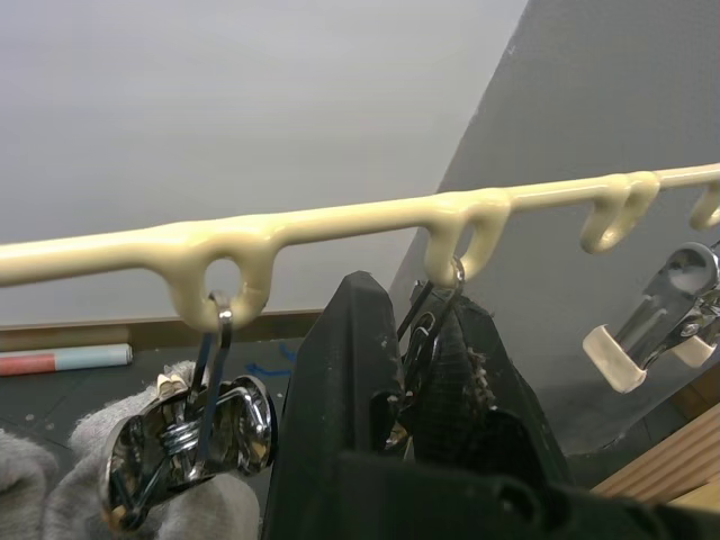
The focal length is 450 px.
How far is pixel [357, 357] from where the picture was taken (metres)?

About 0.069 metres.

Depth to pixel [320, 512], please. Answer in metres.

0.053 metres from the camera.

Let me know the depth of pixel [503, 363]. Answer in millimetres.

I'd say 72 millimetres.

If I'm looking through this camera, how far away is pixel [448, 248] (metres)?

About 0.084 metres.

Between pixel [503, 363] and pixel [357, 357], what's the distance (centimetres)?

Close to 2.4 centimetres.

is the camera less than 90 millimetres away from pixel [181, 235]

yes

